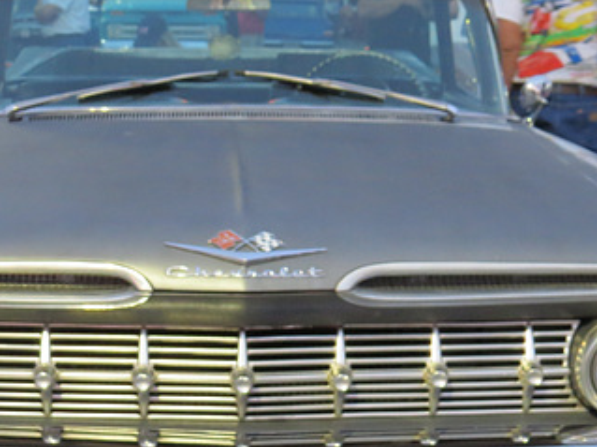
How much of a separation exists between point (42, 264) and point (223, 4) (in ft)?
5.31

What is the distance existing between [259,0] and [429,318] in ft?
5.42

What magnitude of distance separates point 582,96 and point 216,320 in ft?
11.9

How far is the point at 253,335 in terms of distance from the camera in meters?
2.96

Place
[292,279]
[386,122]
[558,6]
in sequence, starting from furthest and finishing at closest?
[558,6] → [386,122] → [292,279]

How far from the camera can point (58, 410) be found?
2.99 meters

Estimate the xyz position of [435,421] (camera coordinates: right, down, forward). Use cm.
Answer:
(28, 41, 303)

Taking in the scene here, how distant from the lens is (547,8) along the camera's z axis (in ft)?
20.4

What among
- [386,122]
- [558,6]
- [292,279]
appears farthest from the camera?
[558,6]

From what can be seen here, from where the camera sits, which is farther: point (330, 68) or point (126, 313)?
point (330, 68)

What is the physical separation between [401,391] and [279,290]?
35cm

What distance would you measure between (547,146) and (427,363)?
113cm

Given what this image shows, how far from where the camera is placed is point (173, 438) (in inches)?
117

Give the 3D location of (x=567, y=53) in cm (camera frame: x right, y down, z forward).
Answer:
(114, -72, 617)

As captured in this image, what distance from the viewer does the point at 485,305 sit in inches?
118

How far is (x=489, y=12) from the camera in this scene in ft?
14.7

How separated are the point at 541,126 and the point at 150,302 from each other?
3709mm

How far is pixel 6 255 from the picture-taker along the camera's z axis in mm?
2945

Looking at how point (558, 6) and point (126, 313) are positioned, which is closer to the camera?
point (126, 313)

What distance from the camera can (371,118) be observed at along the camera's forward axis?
4001mm

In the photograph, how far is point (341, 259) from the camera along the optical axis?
2.95m

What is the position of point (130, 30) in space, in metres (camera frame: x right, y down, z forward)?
(-0.50, -0.57, 4.30)
